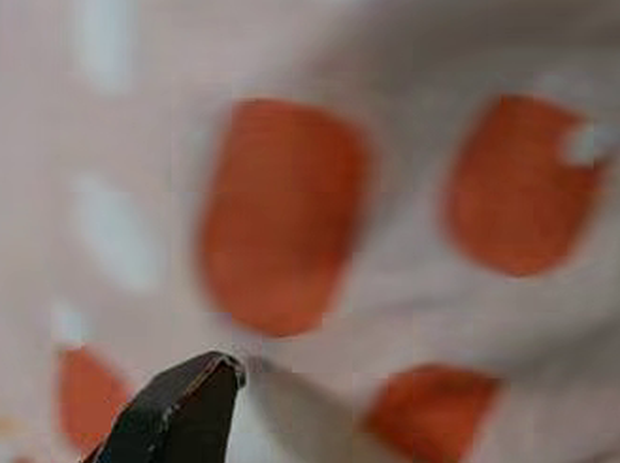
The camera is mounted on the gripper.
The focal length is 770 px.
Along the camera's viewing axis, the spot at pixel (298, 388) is twelve centimetres out.
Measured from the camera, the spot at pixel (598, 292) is eleven centimetres away.
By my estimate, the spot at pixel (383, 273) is eleven centimetres from the camera.
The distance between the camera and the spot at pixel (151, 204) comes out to twelve centimetres.
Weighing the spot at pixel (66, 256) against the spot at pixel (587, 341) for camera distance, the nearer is the spot at pixel (587, 341).
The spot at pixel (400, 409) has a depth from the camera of twelve centimetres.
